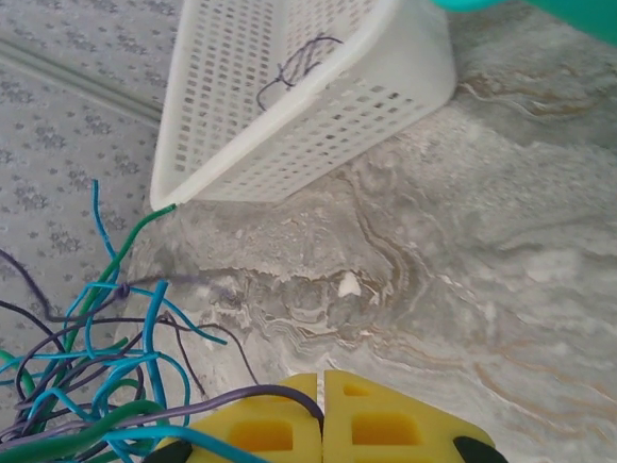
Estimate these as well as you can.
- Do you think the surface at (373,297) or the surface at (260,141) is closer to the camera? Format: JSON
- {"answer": "surface at (260,141)"}
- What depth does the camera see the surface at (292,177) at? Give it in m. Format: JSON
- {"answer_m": 0.321}
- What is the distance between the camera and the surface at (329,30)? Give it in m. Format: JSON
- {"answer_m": 0.389}
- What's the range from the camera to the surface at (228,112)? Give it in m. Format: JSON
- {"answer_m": 0.398}
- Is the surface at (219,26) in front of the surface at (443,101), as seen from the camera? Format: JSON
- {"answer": false}
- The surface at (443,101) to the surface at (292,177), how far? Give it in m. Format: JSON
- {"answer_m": 0.123}
